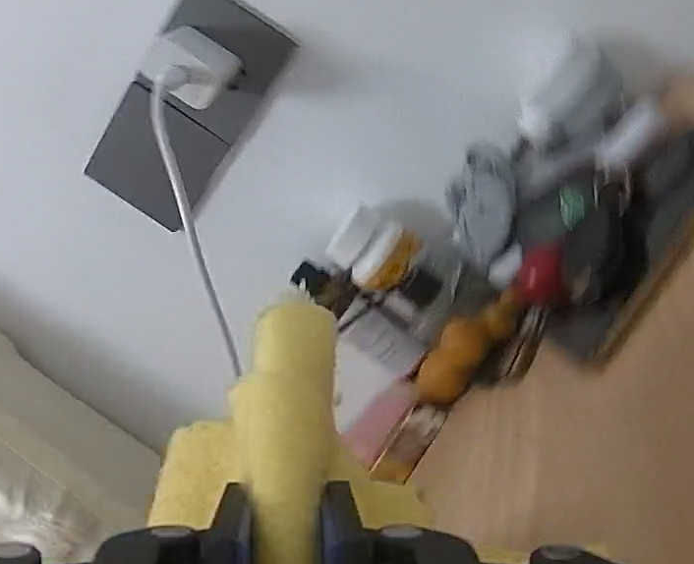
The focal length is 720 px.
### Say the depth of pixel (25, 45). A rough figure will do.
0.49 metres

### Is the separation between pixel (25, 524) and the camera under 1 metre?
Yes

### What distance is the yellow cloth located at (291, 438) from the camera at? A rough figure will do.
0.13 metres

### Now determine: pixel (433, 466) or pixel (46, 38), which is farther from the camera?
Pixel (46, 38)

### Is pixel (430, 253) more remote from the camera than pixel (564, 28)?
Yes

